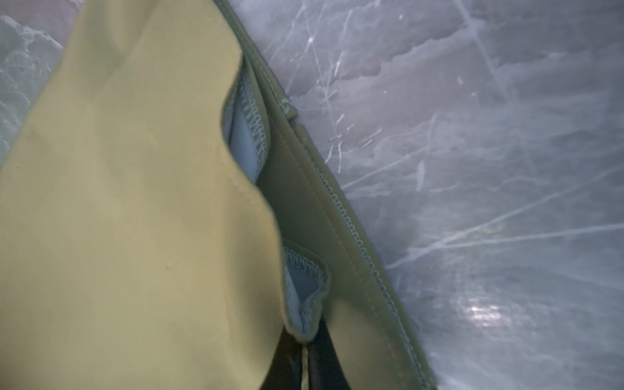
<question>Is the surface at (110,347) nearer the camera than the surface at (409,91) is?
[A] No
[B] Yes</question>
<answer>A</answer>
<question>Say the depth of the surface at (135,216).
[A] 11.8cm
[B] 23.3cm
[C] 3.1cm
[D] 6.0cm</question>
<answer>A</answer>
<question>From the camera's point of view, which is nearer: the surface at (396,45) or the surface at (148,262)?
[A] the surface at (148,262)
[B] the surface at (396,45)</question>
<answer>B</answer>
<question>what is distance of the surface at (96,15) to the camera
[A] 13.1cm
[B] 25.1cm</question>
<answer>A</answer>
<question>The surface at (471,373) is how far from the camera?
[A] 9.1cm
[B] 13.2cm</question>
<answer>A</answer>
